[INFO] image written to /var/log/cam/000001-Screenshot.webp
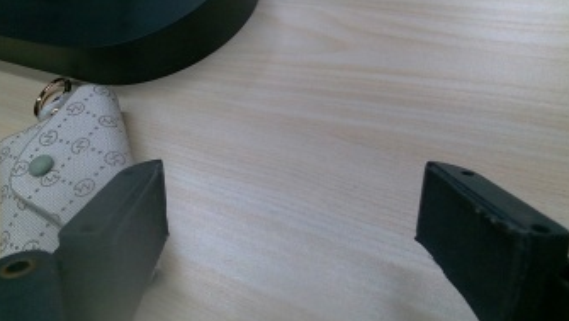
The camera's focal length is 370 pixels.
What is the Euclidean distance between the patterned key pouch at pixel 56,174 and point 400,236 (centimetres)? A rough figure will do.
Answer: 14
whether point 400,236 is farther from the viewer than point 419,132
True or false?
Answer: false
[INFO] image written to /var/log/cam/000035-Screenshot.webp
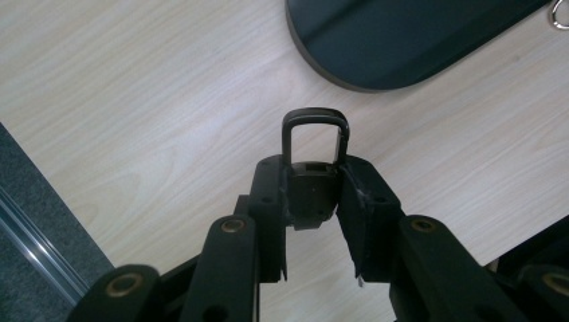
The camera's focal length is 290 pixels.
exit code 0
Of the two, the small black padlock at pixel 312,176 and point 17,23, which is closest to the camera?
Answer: small black padlock at pixel 312,176
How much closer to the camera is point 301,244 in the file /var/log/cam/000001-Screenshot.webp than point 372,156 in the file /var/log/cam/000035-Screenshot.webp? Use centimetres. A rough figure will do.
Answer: 12
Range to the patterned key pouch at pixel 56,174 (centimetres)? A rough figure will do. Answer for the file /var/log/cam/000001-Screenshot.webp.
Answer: 15
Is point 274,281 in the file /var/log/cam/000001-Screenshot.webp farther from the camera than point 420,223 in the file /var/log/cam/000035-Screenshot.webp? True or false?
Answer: true
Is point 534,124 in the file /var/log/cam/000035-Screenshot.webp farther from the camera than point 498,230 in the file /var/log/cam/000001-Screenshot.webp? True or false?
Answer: true
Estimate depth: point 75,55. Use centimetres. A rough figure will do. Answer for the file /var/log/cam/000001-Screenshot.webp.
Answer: 19
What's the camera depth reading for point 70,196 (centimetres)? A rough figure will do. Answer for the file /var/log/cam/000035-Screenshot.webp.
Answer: 26
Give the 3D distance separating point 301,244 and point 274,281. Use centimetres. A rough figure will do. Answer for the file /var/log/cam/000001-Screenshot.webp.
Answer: 2
